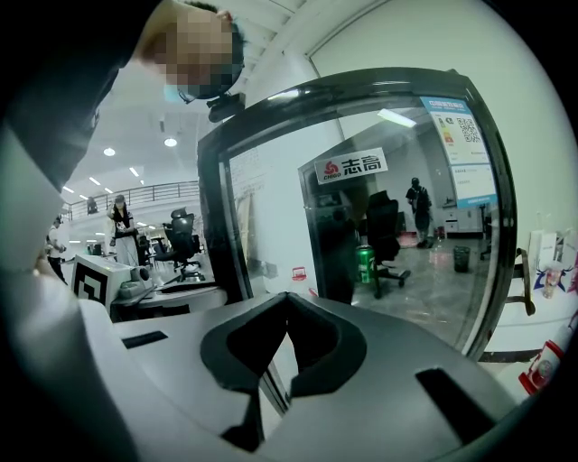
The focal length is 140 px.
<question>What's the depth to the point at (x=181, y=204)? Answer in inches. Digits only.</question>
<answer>206.6</answer>
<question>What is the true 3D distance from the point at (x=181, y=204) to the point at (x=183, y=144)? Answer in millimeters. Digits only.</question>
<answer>2655</answer>
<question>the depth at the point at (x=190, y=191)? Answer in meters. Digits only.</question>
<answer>5.551</answer>
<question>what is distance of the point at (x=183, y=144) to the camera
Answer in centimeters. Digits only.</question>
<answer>439.0</answer>
